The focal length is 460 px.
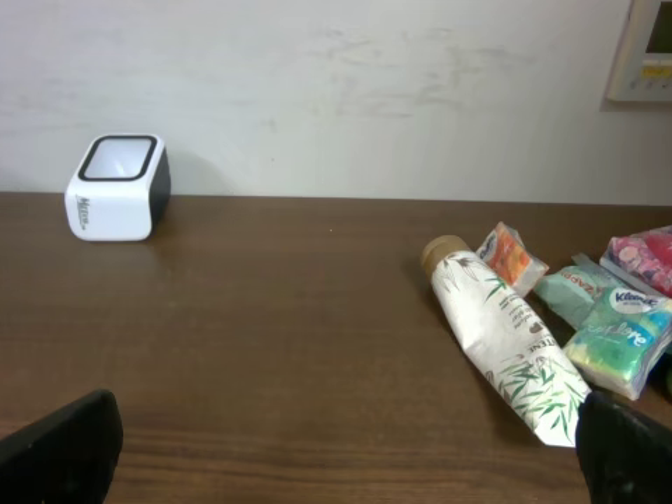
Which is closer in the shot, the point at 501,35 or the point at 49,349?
the point at 49,349

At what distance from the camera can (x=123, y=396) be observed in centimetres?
31.8

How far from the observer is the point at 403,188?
62.9 cm

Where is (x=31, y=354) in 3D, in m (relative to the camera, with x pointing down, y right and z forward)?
(0.080, -0.236, 0.353)

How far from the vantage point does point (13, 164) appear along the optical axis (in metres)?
0.619

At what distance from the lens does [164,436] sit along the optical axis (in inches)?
11.45

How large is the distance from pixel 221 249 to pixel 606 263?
0.386 meters

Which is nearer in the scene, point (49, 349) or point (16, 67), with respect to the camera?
point (49, 349)

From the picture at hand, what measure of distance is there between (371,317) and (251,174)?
0.310 meters

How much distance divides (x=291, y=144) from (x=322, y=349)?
1.063 feet

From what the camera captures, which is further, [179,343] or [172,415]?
[179,343]

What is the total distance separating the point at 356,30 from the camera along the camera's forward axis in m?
0.529

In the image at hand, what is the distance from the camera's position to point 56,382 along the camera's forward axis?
328 mm

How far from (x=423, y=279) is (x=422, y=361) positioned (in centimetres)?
12.1

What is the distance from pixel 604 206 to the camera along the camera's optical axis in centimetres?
63.1

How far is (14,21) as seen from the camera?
1.742 feet

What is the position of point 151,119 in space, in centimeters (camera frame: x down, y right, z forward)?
(-17.0, -23.6, 58.5)

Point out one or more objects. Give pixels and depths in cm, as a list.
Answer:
- tube [504,336]: 33.3 cm
- scanner [116,185]: 49.1 cm
